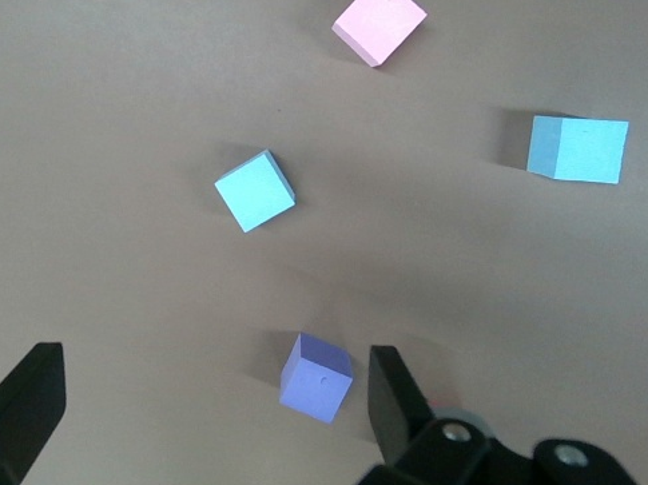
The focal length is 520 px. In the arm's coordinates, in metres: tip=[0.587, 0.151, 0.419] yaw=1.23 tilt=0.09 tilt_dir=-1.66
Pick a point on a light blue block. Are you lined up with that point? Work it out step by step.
Light blue block: pixel (254, 190)
Spot straight below the gripper: (269, 201)
Gap right in the image ~ -0.016 m
Gap up in the image ~ 0.011 m
Image right, in the arm's axes = (cos(yaw), sin(yaw)) = (cos(1.23), sin(1.23)) = (0.334, 0.942)
Image up, in the arm's axes = (-sin(yaw), cos(yaw)) = (-0.942, 0.334)
Move = gap right * image right + gap up * image up = -0.016 * (0.334, 0.942) + 0.011 * (-0.942, 0.334) = (-0.016, -0.011) m
Goal = tip + move = (0.587, 0.151) + (-0.016, -0.011) = (0.571, 0.140) m
Length of the move = sqrt((-0.016)**2 + (-0.011)**2) = 0.019 m
Lined up (within 0.02 m)? 0.019 < 0.02, so yes
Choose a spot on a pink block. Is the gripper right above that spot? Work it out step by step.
Pink block: pixel (376, 23)
Spot straight below the gripper: (269, 201)
Gap right in the image ~ 0.104 m
Gap up in the image ~ 0.172 m
Image right, in the arm's axes = (cos(yaw), sin(yaw)) = (cos(1.23), sin(1.23)) = (0.334, 0.942)
Image up, in the arm's axes = (-sin(yaw), cos(yaw)) = (-0.942, 0.334)
Move = gap right * image right + gap up * image up = 0.104 * (0.334, 0.942) + 0.172 * (-0.942, 0.334) = (-0.127, 0.155) m
Goal = tip + move = (0.587, 0.151) + (-0.127, 0.155) = (0.460, 0.306) m
Length of the move = sqrt((-0.127)**2 + 0.155**2) = 0.200 m
Lined up (within 0.02 m)? 0.200 >= 0.02, so no
